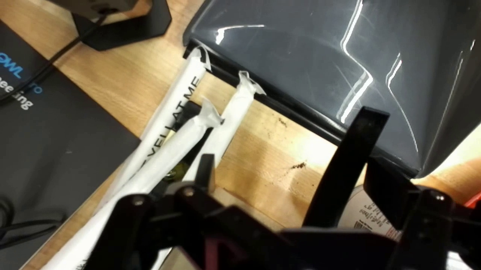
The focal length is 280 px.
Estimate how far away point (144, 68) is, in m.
0.204
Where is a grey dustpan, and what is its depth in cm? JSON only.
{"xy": [319, 57], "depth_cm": 21.7}
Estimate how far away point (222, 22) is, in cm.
20.1
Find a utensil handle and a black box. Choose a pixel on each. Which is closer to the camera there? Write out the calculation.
Utensil handle: at (345, 168), depth ~ 15.0 cm
Black box: at (45, 150), depth ~ 18.5 cm
Comparison: 15.0 < 18.5
Answer: utensil handle
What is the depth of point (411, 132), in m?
0.238
